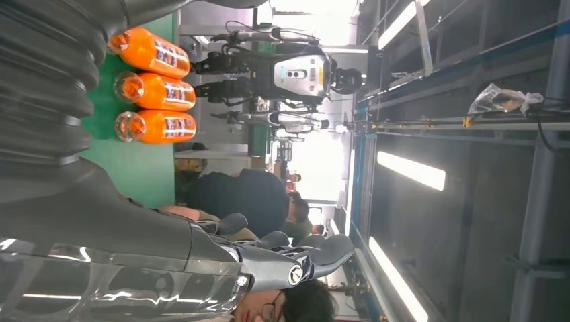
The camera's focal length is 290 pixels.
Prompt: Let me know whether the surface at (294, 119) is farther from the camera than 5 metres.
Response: Nope

